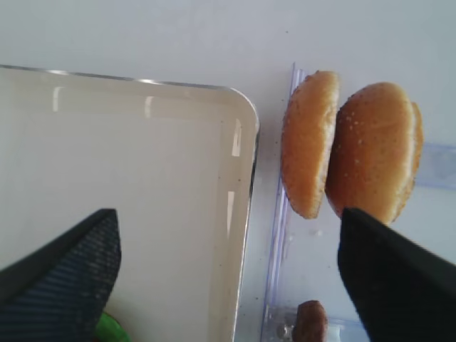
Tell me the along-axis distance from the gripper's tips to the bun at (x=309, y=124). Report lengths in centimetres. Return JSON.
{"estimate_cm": 7.3}

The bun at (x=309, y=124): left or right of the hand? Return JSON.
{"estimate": "right"}

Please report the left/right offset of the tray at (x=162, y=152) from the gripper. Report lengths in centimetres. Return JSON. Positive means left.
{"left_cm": 5.5}

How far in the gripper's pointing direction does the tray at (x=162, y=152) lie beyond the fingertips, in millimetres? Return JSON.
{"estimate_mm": 168}

